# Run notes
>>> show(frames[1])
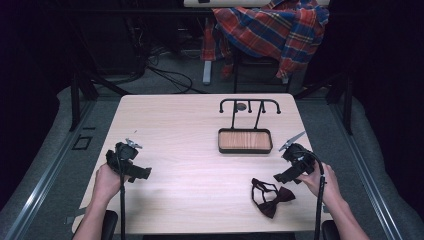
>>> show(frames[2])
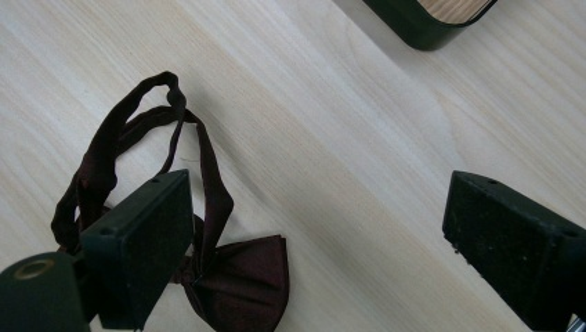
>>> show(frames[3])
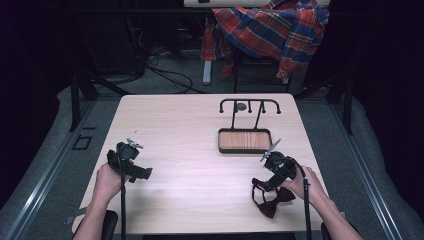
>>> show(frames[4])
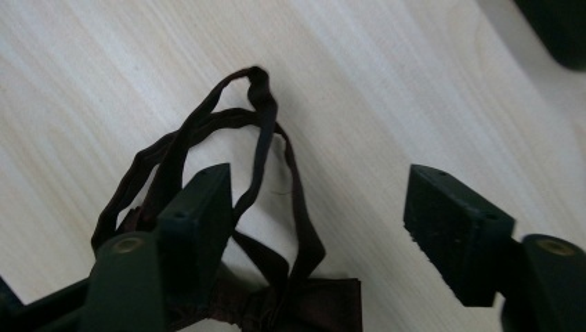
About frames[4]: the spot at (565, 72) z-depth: 13.6 cm.
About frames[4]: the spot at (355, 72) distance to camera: 13.7 cm.
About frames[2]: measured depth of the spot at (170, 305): 16.6 cm.
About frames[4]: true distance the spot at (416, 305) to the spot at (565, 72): 12.8 cm.
